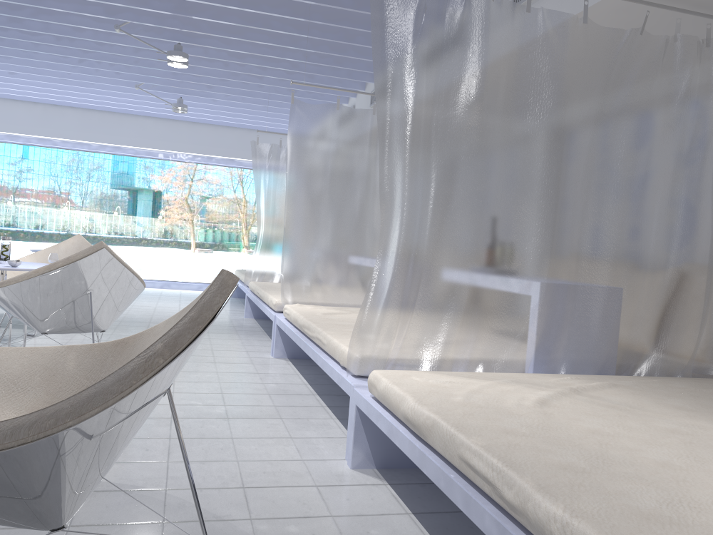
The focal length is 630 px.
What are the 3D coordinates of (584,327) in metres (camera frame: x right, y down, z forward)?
(0.98, 0.26, 2.72)

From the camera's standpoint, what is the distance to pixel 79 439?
1141 millimetres

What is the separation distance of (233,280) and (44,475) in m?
0.56

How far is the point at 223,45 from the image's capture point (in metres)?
5.46

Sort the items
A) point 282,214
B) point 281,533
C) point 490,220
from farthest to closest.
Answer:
point 282,214 > point 490,220 > point 281,533

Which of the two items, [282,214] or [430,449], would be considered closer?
[430,449]

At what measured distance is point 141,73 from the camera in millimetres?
6610

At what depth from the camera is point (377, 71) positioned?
2.42 metres

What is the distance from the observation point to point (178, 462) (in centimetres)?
231

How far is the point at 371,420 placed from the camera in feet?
7.12

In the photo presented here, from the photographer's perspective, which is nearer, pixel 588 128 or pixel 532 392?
pixel 532 392

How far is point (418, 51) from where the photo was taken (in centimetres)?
240

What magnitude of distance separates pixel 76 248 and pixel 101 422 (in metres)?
4.82

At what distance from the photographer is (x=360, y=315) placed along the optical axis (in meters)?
2.48

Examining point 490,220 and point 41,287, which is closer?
point 490,220

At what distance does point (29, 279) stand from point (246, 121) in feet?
19.8

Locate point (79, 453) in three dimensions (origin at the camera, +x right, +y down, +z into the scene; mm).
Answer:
(-512, 343, 1170)

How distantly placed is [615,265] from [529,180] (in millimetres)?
547

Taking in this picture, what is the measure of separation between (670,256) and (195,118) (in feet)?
25.0

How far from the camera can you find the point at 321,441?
106 inches

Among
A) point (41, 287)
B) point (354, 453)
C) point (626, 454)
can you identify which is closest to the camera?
point (626, 454)

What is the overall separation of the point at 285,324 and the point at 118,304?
40.5 inches

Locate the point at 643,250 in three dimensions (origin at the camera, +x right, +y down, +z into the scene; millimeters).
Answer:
(1231, -72, 2710)
